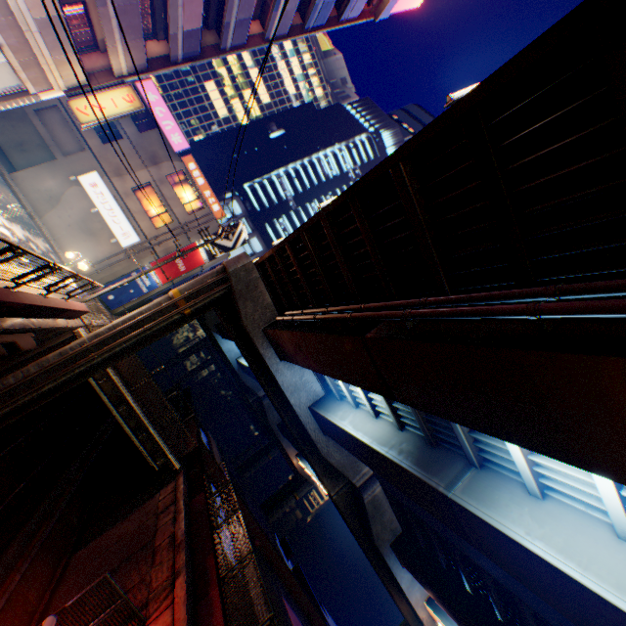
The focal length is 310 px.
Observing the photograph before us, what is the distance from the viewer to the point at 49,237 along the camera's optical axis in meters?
22.6

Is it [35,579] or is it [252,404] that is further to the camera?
[252,404]

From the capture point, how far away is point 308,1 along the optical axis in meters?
20.2

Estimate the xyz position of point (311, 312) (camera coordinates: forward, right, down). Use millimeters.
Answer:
(13102, -61, -20)

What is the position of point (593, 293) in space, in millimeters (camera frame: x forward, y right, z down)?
(4195, 3756, -256)

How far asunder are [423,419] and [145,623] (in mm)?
10819

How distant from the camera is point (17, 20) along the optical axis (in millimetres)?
12172

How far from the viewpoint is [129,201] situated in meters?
25.9

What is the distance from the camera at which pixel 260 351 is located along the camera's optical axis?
17594 mm

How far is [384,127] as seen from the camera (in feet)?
232

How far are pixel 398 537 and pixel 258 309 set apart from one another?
58.0 feet

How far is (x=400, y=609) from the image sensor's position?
75.8 ft

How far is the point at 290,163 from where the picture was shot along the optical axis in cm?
6141

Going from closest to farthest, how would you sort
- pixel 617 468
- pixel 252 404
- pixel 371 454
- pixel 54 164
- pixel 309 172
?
pixel 617 468, pixel 371 454, pixel 54 164, pixel 252 404, pixel 309 172

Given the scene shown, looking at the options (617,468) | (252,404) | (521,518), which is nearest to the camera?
(617,468)

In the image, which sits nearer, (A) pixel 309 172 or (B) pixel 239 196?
(B) pixel 239 196

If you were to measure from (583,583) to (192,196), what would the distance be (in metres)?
31.8

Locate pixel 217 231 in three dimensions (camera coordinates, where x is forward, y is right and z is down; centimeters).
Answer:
(2898, -883, -756)

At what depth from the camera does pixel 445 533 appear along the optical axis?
52.3 feet

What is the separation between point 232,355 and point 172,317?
26838 millimetres

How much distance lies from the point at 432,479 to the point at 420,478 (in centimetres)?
46

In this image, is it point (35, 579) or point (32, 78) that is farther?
point (32, 78)

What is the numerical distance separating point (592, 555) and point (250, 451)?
80.0 meters
